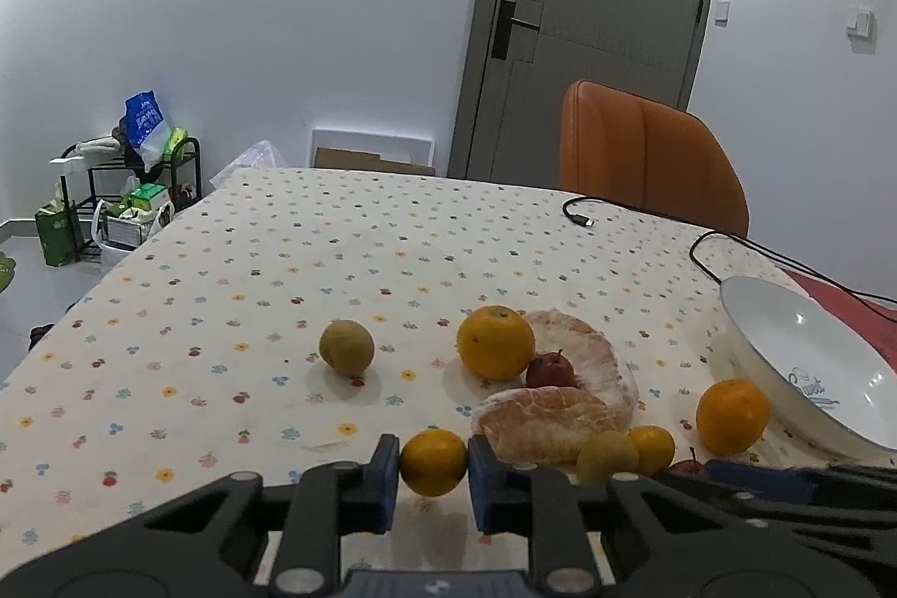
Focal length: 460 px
Question: Suppose the image is cut in two down the middle and only the right piece is saved. Is the part of the white plate near column 822, row 377 in the saved piece?
Answer: Yes.

Question: If the right half of the photo were blacked out, could you still see the part of the white plate near column 822, row 377?
Answer: No.

